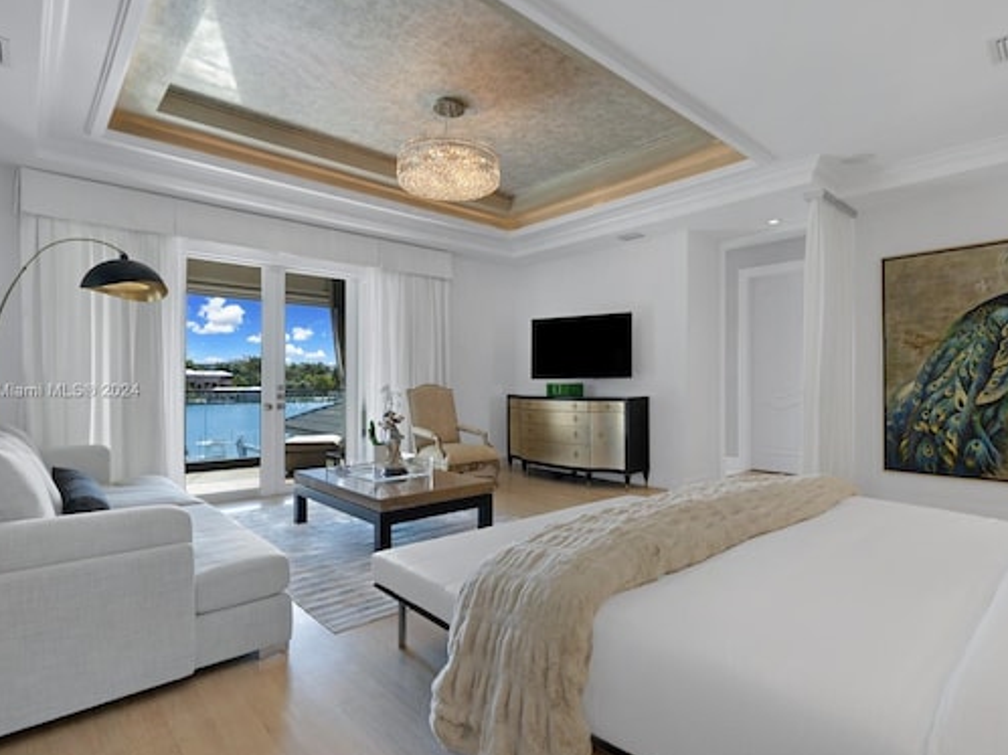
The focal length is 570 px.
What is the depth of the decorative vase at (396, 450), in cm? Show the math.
Edge pixels: (391, 431), (396, 476)
Actual span ≈ 32.4 cm
Span in the image = √((396 - 391)² + (476 - 431)²) = 45 px
Depth = focal length · actual span / span in the image = 570 · 32.4 / 45 = 410.4 cm
